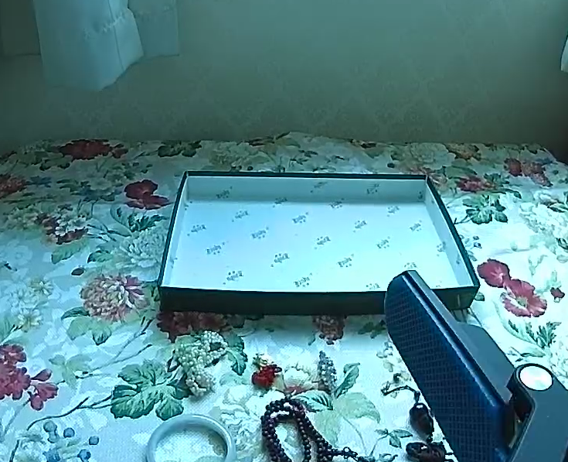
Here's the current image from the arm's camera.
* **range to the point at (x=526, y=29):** 77.2 centimetres
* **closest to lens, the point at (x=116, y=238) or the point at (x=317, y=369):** The point at (x=317, y=369)
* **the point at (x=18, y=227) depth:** 53.8 centimetres
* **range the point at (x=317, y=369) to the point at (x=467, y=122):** 65.0 centimetres
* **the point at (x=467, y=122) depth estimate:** 88.0 centimetres
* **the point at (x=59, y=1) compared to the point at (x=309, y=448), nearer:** The point at (x=309, y=448)
